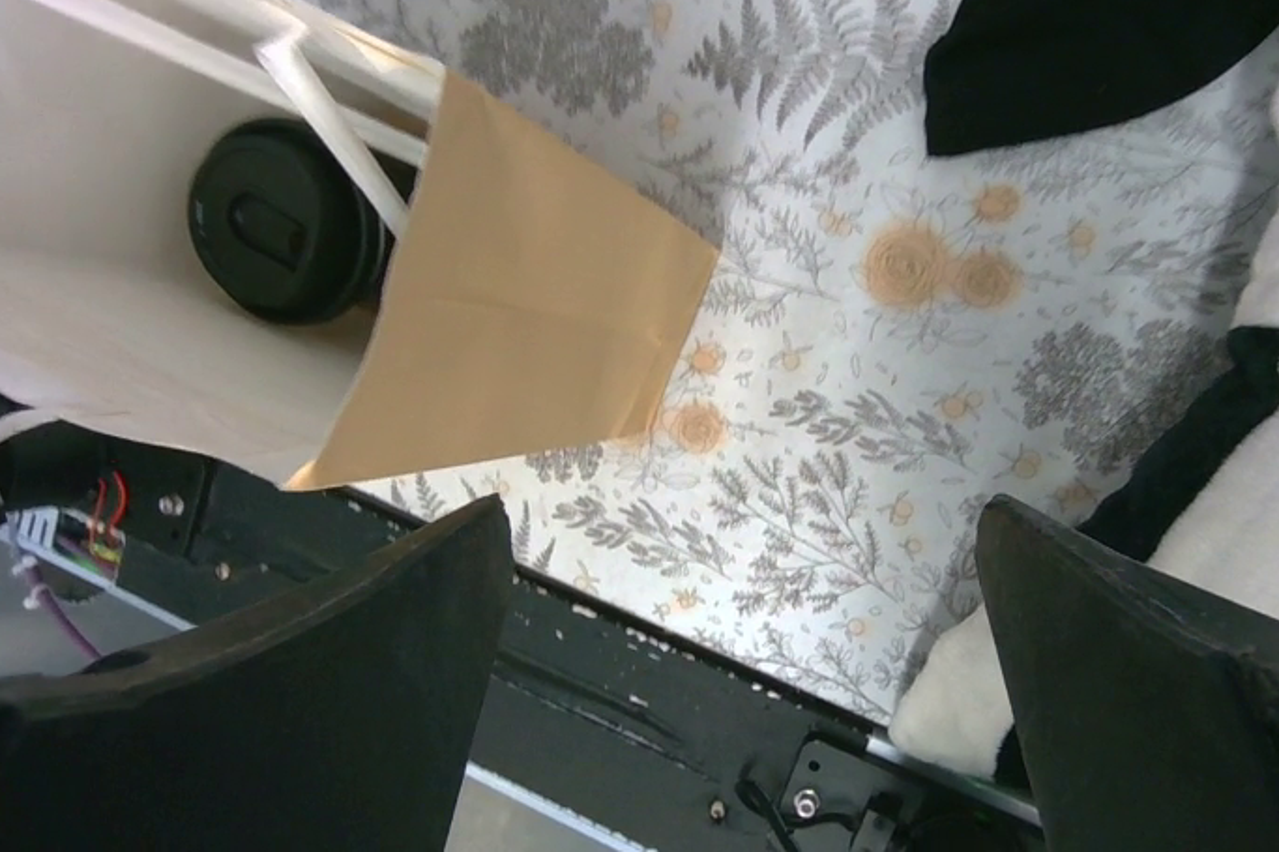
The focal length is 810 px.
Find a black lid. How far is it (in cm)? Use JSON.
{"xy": [285, 225], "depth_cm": 34.1}
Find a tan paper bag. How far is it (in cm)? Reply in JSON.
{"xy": [510, 360], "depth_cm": 26.9}
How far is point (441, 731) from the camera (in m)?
0.12
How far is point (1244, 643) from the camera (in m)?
0.08
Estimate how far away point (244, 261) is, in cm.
34.4
